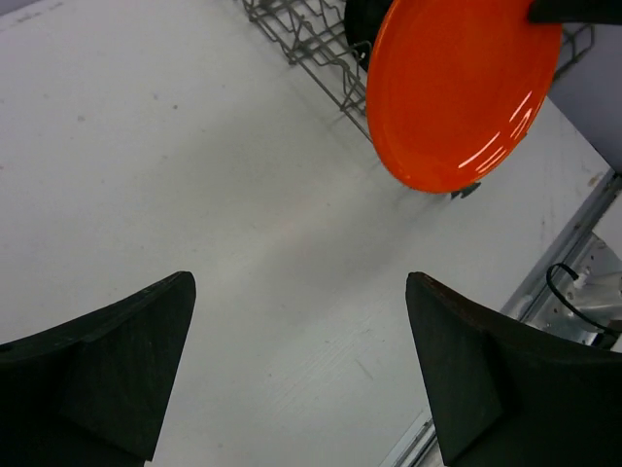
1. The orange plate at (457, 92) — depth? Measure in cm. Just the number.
25.8
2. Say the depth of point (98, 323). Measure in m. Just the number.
0.092
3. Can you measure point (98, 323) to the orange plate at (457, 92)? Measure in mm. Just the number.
255
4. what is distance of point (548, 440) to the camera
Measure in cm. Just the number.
6.4
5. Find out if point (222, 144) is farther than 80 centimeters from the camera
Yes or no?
no
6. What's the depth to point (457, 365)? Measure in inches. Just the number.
3.8
